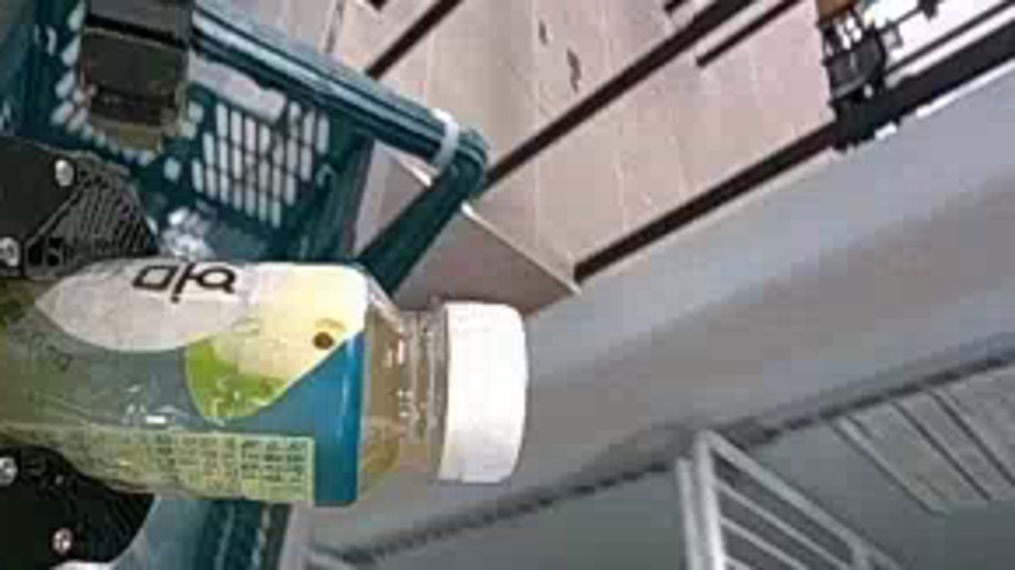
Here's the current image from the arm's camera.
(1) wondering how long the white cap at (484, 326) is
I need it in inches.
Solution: About 1.5 in.
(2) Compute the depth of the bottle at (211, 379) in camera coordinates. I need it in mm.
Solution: It's 150 mm away.
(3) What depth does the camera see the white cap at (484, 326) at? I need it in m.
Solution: I'd estimate 0.163 m.
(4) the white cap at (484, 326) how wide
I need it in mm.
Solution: About 16 mm across.
